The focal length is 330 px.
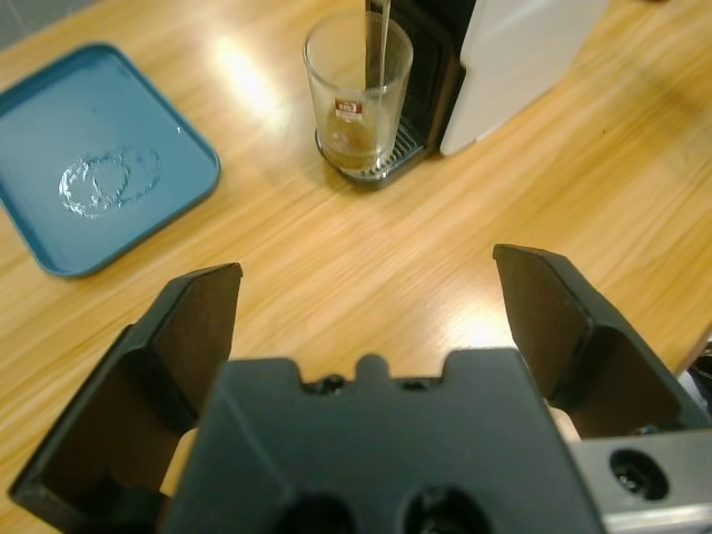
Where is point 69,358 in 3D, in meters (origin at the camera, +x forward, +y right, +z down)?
(0.251, -0.226, 0.054)

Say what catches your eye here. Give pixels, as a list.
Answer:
- clear glass (358, 83)

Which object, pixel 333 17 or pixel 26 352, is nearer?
pixel 333 17

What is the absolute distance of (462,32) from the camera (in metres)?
0.20

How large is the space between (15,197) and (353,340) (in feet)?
1.08

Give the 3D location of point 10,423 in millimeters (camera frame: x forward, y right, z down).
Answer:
(235, -262, 100)

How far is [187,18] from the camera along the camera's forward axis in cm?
36.3

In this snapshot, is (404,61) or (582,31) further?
(582,31)

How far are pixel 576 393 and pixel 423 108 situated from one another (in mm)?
250

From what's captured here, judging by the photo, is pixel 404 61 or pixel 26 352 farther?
pixel 26 352

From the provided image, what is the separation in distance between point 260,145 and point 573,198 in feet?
1.00

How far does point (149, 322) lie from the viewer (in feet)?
0.26

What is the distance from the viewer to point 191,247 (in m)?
0.28

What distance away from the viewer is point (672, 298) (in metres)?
0.29

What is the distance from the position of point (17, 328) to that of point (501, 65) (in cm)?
42.4

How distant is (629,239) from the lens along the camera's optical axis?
1.002 feet

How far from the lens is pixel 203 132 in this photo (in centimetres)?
31.8

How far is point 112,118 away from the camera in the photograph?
1.031 ft
